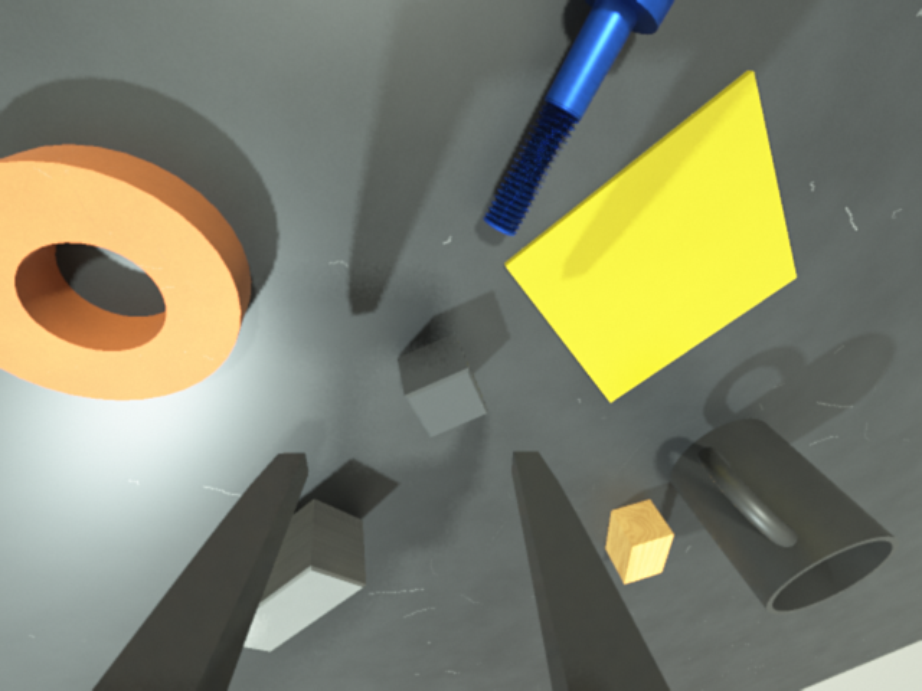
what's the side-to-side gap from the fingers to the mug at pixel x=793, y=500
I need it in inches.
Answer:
Roughly 6.9 in to the right.
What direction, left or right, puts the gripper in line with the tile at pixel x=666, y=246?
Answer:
Confirmed: right.
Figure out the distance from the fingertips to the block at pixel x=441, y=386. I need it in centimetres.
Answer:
Around 2.8 cm to the block at pixel x=441, y=386.
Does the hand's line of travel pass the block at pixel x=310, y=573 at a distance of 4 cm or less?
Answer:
No.
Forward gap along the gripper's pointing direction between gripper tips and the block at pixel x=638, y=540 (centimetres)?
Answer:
6.9 cm.
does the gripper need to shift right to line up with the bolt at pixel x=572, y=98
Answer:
Yes.
